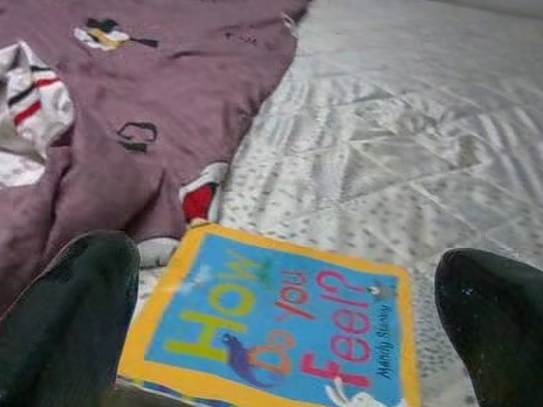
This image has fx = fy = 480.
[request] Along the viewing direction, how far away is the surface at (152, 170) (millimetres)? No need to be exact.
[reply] The camera sees the surface at (152, 170) at a depth of 418 mm.
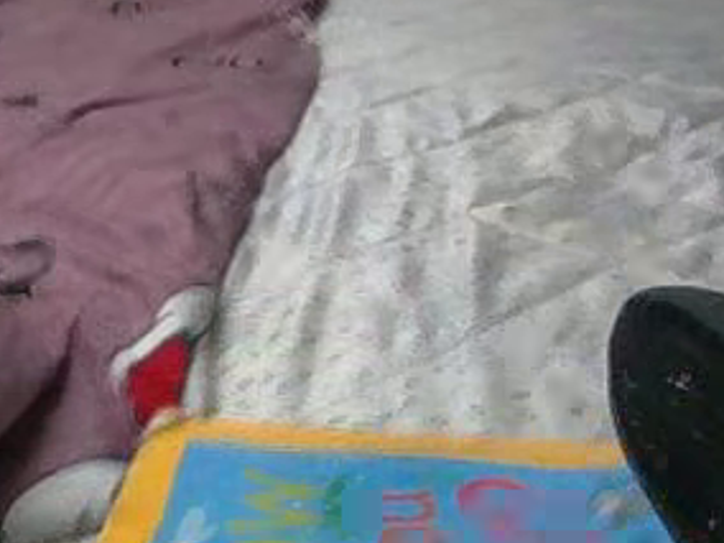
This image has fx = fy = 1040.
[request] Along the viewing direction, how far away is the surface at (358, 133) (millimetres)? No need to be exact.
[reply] The camera sees the surface at (358, 133) at a depth of 716 mm.
